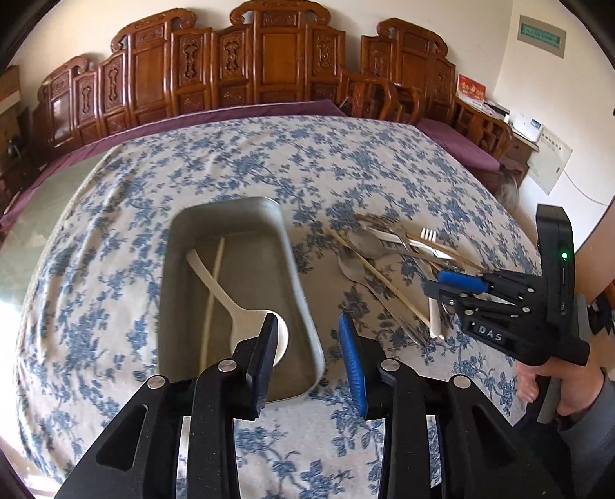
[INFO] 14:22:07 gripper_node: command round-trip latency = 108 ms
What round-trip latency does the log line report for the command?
The log line reports a round-trip latency of 108 ms.
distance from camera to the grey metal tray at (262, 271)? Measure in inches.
That's 10.3 inches.
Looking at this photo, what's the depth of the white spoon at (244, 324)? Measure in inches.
Roughly 8.2 inches.
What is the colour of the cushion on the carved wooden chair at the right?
The cushion is purple.
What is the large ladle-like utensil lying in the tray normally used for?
Scooping and serving food
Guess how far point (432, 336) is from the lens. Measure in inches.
That's 8.5 inches.
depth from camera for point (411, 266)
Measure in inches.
I'd estimate 11.2 inches.
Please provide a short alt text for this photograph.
Robotic grippers are positioned over a table with a floral cloth, a tray and assorted utensils.
